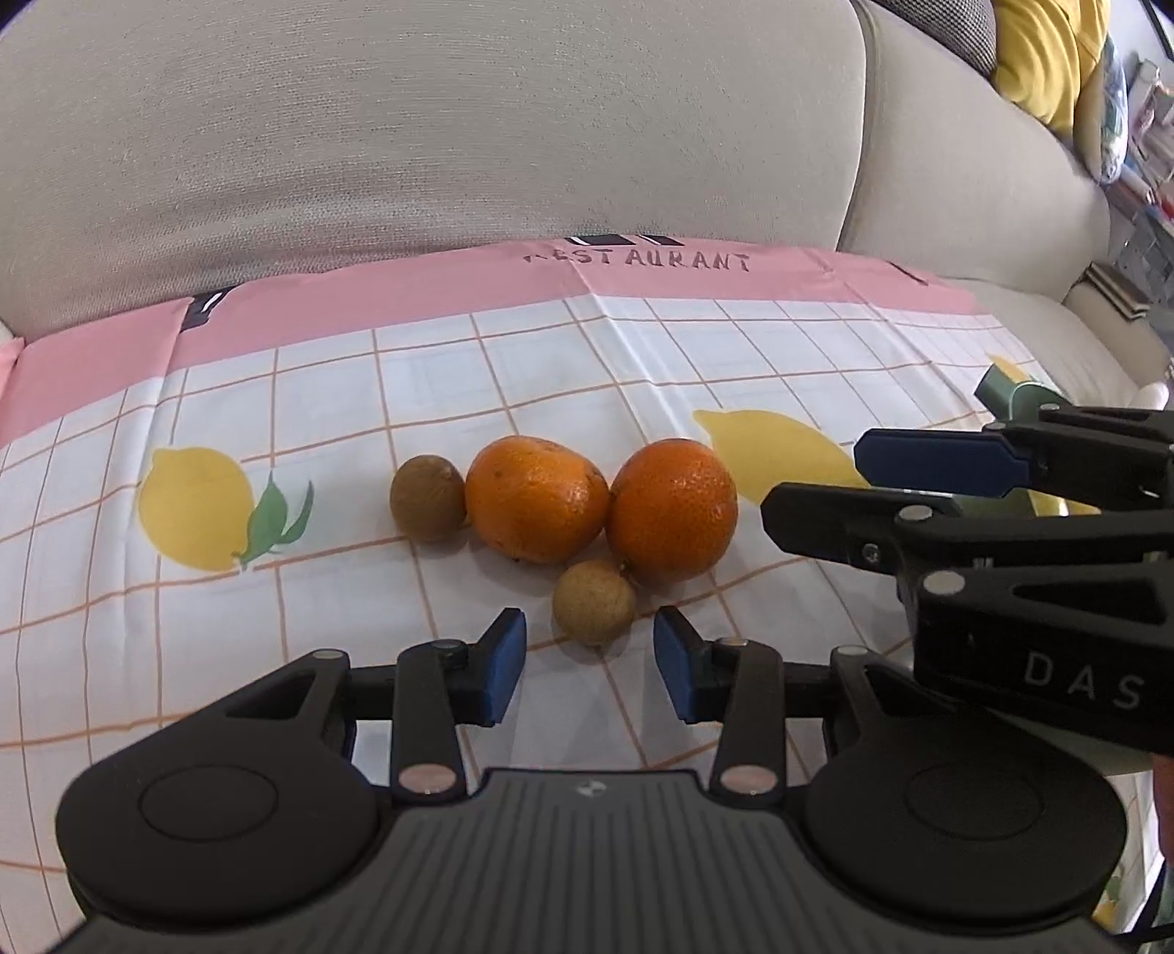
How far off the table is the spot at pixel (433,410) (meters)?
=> around 0.000m
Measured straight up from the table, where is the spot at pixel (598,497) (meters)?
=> around 0.031m
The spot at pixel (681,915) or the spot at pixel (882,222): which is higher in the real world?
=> the spot at pixel (681,915)
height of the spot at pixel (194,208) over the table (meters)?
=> around 0.035m
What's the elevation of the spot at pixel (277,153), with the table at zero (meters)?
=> around 0.059m
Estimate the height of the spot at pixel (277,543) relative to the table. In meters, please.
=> around 0.000m
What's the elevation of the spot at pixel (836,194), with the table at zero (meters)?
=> around 0.037m
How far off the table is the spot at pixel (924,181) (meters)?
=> around 0.081m
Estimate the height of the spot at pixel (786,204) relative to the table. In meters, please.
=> around 0.020m
